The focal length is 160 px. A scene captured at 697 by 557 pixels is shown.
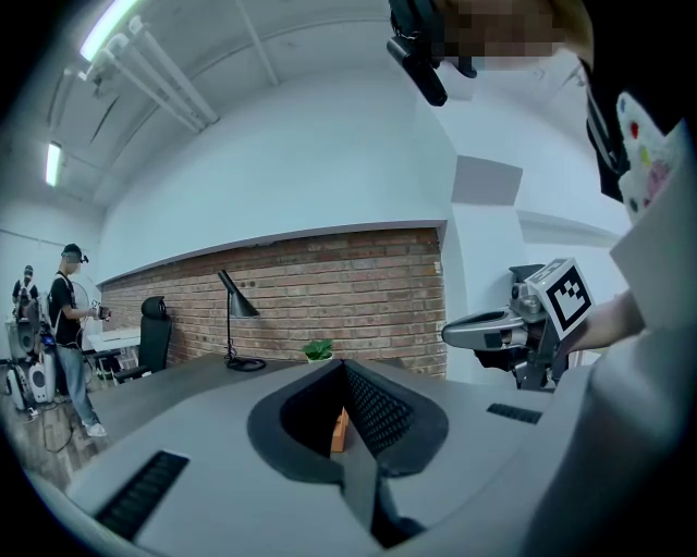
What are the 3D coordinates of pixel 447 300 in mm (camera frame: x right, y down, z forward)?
(534, 121, 791)

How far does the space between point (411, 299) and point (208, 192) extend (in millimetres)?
1474

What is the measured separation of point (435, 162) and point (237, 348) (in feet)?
5.232

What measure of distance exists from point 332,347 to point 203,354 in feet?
3.320

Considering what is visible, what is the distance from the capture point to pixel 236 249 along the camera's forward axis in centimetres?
94.8

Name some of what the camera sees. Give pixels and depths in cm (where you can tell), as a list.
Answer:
- desk lamp (241, 302): 74.9 cm
- orange box (340, 431)

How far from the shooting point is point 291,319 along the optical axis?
2.874ft

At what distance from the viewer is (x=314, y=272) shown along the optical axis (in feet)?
2.905

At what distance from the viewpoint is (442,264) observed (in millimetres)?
821

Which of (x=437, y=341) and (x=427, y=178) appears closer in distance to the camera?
(x=427, y=178)

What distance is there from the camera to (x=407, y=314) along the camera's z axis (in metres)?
0.819

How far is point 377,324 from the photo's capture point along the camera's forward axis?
2.723 feet

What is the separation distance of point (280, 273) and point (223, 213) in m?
0.522

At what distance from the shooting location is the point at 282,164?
0.807 meters

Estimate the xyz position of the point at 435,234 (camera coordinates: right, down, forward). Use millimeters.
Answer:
(496, -246, 840)

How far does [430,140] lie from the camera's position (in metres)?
0.680

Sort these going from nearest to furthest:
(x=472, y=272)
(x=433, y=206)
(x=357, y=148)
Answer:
1. (x=472, y=272)
2. (x=433, y=206)
3. (x=357, y=148)

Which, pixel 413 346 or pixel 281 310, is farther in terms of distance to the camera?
pixel 281 310
